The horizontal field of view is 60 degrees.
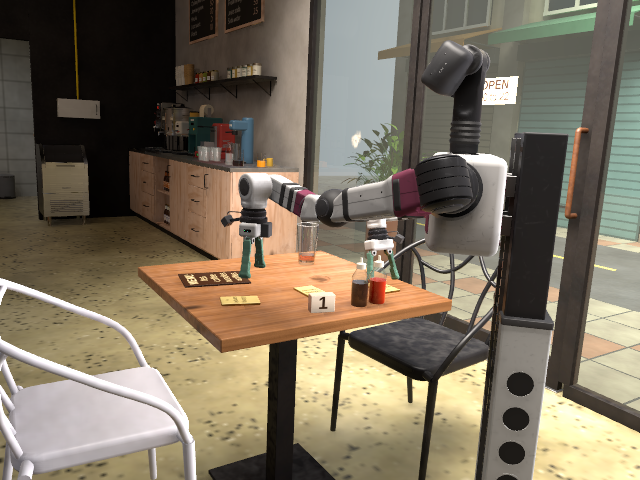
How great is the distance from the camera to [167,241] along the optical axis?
598.5 cm

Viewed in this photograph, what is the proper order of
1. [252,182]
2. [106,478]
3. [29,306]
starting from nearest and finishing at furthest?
[252,182] < [106,478] < [29,306]

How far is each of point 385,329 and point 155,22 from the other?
6.39 m

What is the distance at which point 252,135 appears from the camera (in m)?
5.11

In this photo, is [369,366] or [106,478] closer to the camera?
[106,478]

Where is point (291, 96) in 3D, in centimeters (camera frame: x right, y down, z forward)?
(-25.2, -127.1, 487.6)

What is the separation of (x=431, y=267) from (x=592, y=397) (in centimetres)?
103.6

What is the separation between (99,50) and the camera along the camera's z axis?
6918 millimetres

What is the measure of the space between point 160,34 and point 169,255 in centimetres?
351.0

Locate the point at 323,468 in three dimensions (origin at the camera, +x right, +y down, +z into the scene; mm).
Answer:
(13, 849, 2045)

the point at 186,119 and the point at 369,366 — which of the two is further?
the point at 186,119

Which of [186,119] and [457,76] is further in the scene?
[186,119]

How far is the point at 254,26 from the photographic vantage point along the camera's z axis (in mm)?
5395

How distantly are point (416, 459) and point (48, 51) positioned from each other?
6559 millimetres

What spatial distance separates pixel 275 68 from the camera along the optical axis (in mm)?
5091

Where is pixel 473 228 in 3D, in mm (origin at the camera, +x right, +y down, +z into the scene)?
(306, -23, 1098)

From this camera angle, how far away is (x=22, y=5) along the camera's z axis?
20.991ft

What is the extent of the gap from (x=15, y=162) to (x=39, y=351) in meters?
6.93

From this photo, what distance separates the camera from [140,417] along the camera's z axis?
1.49 metres

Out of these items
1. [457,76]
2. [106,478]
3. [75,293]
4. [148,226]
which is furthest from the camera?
[148,226]

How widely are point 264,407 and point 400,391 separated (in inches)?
26.99

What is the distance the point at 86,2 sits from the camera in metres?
6.74

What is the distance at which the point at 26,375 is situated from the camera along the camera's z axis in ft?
8.90
